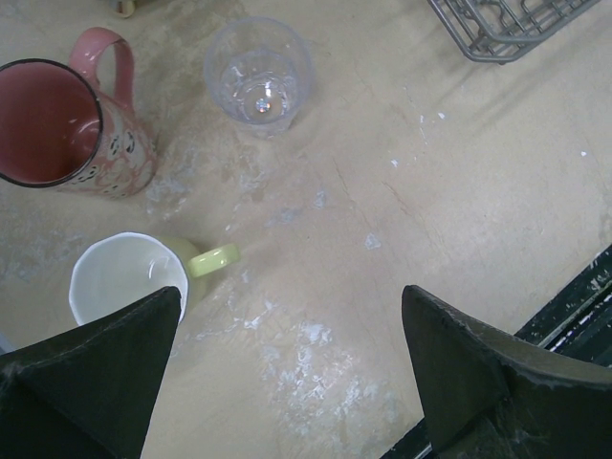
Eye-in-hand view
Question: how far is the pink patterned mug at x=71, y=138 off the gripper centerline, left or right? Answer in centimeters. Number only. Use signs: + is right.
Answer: -21.6

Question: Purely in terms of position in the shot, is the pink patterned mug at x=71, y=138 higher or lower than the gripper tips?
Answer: higher

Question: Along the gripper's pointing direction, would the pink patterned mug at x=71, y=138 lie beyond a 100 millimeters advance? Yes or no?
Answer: yes

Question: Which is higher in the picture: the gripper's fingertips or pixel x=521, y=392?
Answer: the gripper's fingertips

